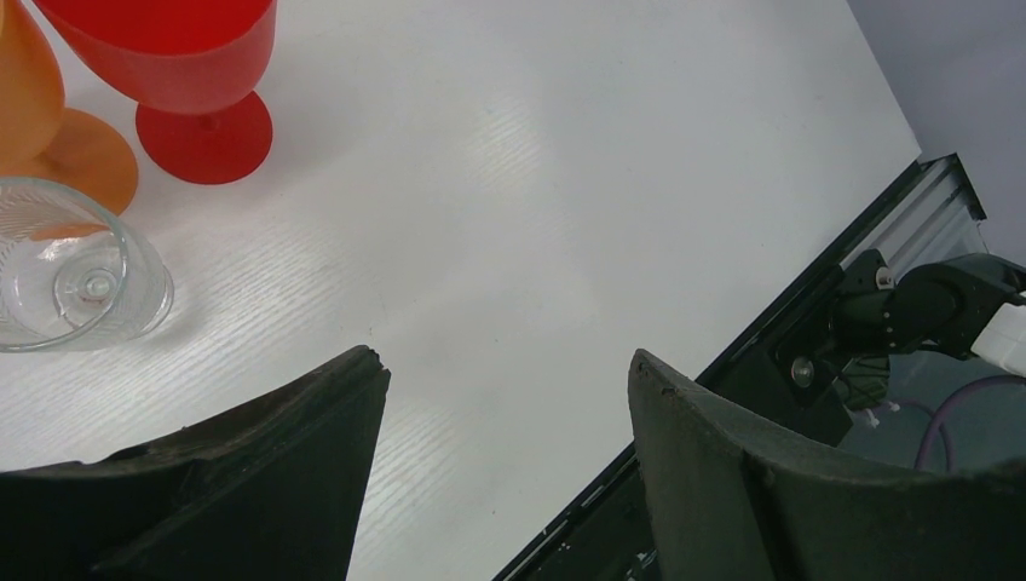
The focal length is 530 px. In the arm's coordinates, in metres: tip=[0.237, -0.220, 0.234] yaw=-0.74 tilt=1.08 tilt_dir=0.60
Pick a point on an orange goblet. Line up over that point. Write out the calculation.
Orange goblet: at (36, 127)
Going straight down, the gripper lands at: (386, 363)
Gap right in the picture ≈ -0.153 m
Gap up in the picture ≈ 0.088 m
Picture right, in the arm's axes = (cos(yaw), sin(yaw)) = (cos(-0.74), sin(-0.74)) = (0.738, -0.674)
Picture up, in the arm's axes = (-sin(yaw), cos(yaw)) = (0.674, 0.738)
Move = gap right · picture right + gap up · picture up = -0.153 · (0.738, -0.674) + 0.088 · (0.674, 0.738) = (-0.054, 0.168) m
New position = tip + move = (0.237, -0.220) + (-0.054, 0.168) = (0.183, -0.052) m
Length of the move = √((-0.054)² + 0.168²) = 0.176 m
Lined up before moving (within 0.02 m)? 0.176 ≥ 0.02, so no
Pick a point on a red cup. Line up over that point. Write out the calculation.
Red cup: at (179, 51)
Going straight down, the gripper lands at: (386, 363)
Gap right in the picture ≈ -0.099 m
Gap up in the picture ≈ 0.106 m
Picture right, in the arm's axes = (cos(yaw), sin(yaw)) = (cos(-0.74), sin(-0.74)) = (0.738, -0.674)
Picture up, in the arm's axes = (-sin(yaw), cos(yaw)) = (0.674, 0.738)
Move = gap right · picture right + gap up · picture up = -0.099 · (0.738, -0.674) + 0.106 · (0.674, 0.738) = (-0.002, 0.145) m
New position = tip + move = (0.237, -0.220) + (-0.002, 0.145) = (0.235, -0.075) m
Length of the move = √((-0.002)² + 0.145²) = 0.145 m
Lined up before moving (within 0.02 m)? 0.145 ≥ 0.02, so no
